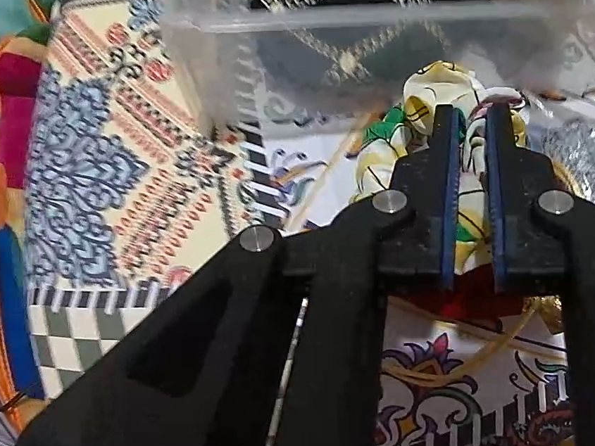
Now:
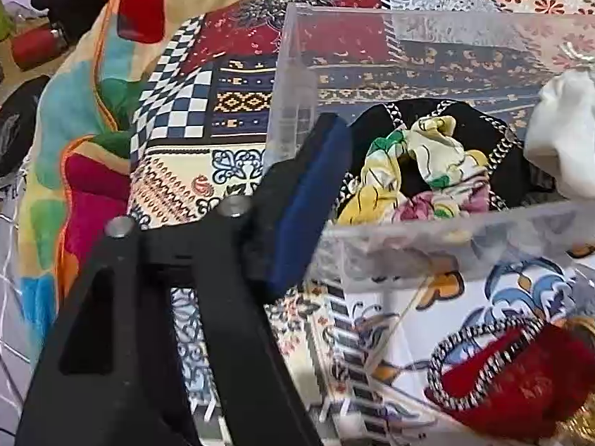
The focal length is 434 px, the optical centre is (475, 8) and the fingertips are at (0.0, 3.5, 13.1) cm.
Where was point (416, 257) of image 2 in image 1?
[346, 93]
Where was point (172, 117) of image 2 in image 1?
out of view
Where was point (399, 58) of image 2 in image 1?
out of view
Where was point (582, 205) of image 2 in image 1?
[549, 6]
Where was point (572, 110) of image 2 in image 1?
out of view
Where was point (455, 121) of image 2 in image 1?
out of view
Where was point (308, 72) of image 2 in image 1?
out of view
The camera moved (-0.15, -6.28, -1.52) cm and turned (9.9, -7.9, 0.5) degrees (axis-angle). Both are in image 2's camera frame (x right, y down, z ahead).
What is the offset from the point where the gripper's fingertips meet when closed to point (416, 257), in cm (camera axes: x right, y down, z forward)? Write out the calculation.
Same point in image 1: (346, 93)
Lens distortion: too large to triangulate
Estimated depth ≈ 18.7 cm
Right of the camera ≈ -2.9 cm
Down from the camera ≈ 12.3 cm
Offset = (right, down, depth) − fingertips = (-2.9, 12.3, 18.7) − (0.0, 3.5, 13.1) = (-2.9, 8.8, 5.6) cm
Is that point where the fingertips would close? no
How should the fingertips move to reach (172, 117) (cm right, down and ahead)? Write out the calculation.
Same point in image 1: out of view, so can't triangulate
Estimated depth ≈ 25.0 cm
Right of the camera ≈ -21.9 cm
Down from the camera ≈ 7.9 cm
Offset = (right, down, depth) − fingertips = (-21.9, 7.9, 25.0) − (0.0, 3.5, 13.1) = (-21.9, 4.4, 11.9) cm
Is that point where the fingertips would close? no
